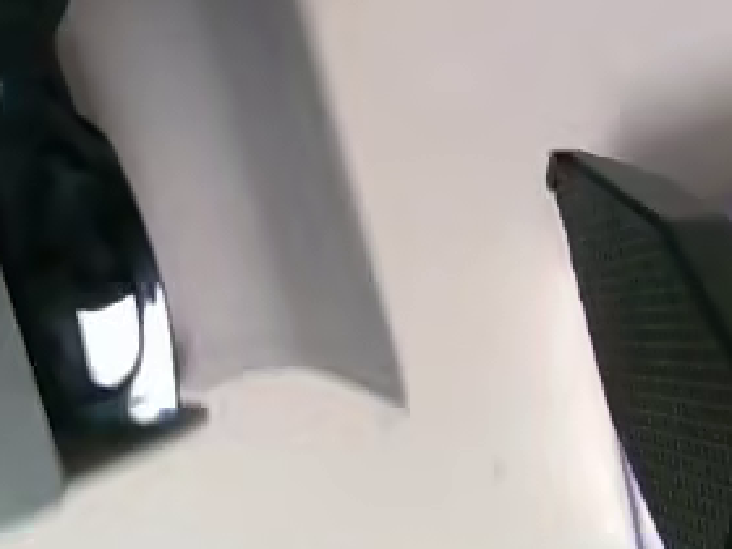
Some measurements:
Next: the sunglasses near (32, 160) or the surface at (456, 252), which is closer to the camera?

The sunglasses near (32, 160)

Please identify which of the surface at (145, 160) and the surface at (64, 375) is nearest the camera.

The surface at (64, 375)

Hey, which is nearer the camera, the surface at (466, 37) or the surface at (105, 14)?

The surface at (105, 14)

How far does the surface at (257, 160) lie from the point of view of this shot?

22.0 cm

